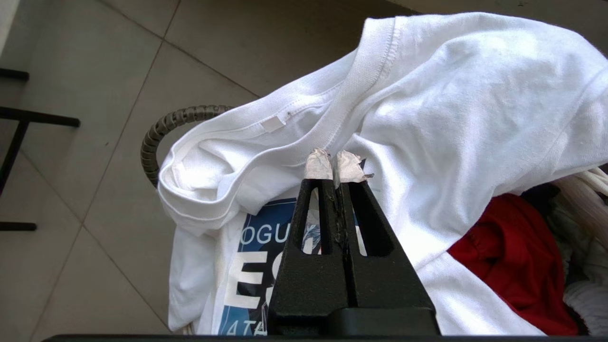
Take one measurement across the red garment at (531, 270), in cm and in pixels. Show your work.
Real size: about 4.9 cm
Edge pixels: (504, 301), (556, 243)
Size in the image = sqrt((556 - 504)^2 + (301 - 243)^2) = 78 px
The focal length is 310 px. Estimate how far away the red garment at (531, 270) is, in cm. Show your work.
Distance from the camera = focal length * real size / size in the image = 310 * 4.9 / 78 = 19.5 cm
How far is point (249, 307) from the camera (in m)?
0.23
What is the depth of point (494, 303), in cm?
17.9
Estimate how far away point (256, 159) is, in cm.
22.4
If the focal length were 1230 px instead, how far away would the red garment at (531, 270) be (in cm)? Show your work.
Distance from the camera = focal length * real size / size in the image = 1230 * 4.9 / 78 = 77.3 cm
